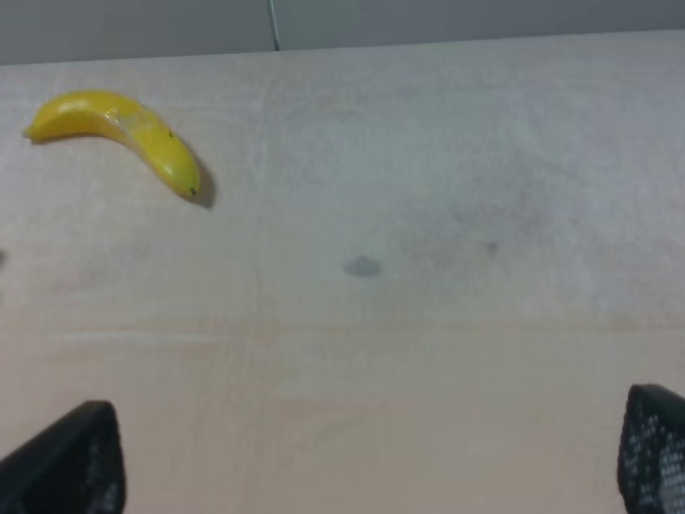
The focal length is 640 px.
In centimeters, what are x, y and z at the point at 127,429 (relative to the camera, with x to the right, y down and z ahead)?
(-12.5, 9.9, 38.2)

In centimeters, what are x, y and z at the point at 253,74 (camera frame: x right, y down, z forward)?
(-8.2, -17.6, 61.1)

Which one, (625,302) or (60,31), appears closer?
(625,302)

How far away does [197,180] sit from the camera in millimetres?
473

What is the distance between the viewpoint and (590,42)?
622 mm

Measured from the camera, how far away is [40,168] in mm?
535

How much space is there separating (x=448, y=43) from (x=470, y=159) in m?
0.170

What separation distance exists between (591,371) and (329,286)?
174 millimetres

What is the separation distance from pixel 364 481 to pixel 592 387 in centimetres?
14.5

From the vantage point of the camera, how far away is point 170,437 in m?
0.377

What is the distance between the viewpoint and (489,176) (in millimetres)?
508

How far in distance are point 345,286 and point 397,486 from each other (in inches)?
5.62

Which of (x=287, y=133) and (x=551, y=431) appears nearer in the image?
(x=551, y=431)

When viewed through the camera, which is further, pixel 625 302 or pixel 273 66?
pixel 273 66

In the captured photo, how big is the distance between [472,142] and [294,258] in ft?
0.614

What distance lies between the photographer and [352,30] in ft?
2.011

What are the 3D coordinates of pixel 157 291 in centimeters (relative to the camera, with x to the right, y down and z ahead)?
(-12.6, 2.1, 44.8)

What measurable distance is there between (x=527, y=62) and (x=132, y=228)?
387 millimetres

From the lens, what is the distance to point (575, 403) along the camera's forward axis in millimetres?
375

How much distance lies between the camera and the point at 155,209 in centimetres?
50.0

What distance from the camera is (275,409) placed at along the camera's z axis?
1.258 feet
